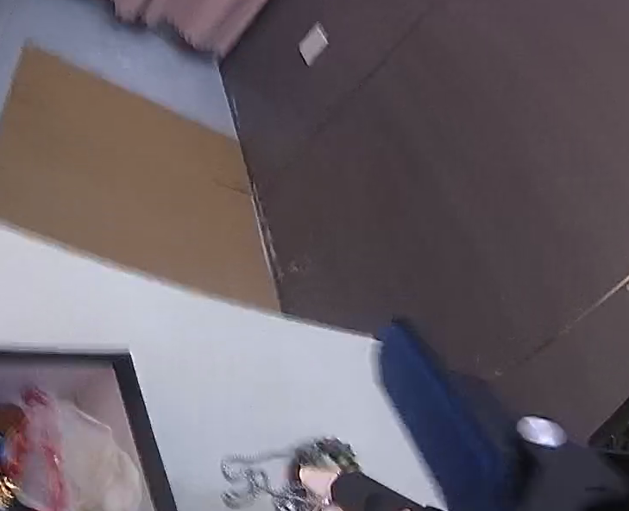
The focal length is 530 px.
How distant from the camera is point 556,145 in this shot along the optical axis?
835mm

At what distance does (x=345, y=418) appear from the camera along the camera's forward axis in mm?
426

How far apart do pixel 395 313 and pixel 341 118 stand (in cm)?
51.4

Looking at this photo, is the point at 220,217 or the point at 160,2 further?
the point at 160,2

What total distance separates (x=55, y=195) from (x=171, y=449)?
0.80 m

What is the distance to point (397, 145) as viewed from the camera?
1110 millimetres

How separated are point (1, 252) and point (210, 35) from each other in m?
1.59

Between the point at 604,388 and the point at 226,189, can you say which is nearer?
the point at 604,388

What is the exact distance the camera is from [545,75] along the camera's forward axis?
87.2 cm

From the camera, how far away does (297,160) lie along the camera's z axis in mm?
1347

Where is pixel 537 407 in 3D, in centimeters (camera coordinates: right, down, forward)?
(35.2, 23.8, 74.5)

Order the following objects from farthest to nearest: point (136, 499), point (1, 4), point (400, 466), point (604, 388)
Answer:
point (1, 4)
point (604, 388)
point (400, 466)
point (136, 499)

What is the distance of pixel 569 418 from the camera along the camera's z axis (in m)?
0.70

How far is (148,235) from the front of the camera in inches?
41.88

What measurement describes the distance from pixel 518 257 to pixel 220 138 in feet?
3.21

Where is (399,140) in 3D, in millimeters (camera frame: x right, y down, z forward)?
(186, -237, 1111)

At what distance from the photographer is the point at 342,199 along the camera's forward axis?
1.19 meters

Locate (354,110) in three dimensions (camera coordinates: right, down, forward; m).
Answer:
(0.102, -0.339, 1.236)

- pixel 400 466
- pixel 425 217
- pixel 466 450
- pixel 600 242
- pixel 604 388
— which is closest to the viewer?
pixel 466 450

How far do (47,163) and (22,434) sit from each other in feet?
2.95

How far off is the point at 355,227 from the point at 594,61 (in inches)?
23.47

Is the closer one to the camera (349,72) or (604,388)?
(604,388)

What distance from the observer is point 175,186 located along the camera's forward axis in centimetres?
122.3
